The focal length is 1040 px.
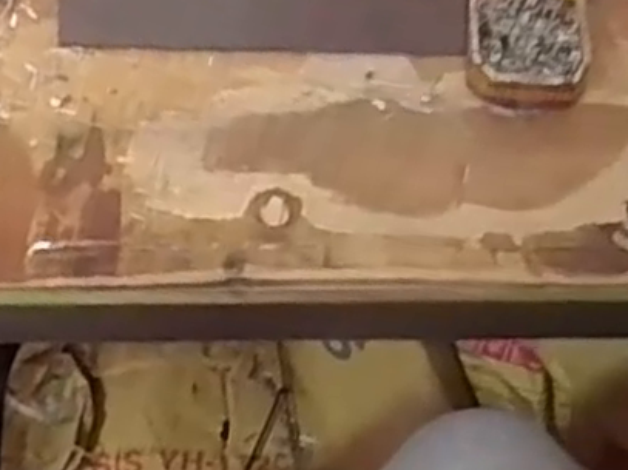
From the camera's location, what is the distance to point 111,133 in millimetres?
525

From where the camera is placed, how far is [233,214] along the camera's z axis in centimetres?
49.3

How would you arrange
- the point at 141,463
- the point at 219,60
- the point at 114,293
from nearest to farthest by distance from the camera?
the point at 114,293
the point at 219,60
the point at 141,463

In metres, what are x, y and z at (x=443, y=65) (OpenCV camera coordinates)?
(0.068, -0.089, 0.547)

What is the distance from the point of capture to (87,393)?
1.189 m

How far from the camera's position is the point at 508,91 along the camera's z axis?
51.6cm

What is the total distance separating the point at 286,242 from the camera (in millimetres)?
482

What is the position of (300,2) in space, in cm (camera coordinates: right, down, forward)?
(-0.7, -12.3, 55.1)

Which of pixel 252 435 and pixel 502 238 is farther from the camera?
pixel 252 435

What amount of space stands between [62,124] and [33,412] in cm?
71.6

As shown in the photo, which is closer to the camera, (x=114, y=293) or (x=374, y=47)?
(x=114, y=293)

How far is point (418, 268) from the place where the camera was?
47.5 centimetres

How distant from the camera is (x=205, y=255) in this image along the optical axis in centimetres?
47.8

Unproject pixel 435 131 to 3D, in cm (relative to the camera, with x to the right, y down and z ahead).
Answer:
(6.1, -5.1, 51.9)

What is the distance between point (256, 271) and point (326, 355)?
2.224ft

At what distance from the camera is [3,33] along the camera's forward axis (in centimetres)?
56.6

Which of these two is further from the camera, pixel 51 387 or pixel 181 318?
pixel 51 387

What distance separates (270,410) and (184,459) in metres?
0.117

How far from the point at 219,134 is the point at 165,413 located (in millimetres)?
745

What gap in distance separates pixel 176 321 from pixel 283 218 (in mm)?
76

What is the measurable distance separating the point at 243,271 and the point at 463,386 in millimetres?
711

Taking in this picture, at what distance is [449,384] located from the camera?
45.44 inches

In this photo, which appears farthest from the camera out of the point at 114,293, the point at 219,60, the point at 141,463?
the point at 141,463
